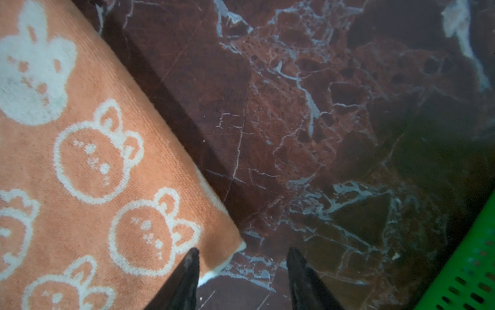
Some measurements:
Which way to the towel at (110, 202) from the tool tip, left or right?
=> For the towel, it's left.
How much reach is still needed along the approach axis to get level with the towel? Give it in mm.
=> The towel is 29 mm ahead.
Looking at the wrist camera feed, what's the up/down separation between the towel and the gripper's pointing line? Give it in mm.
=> Estimate: 10 mm up.
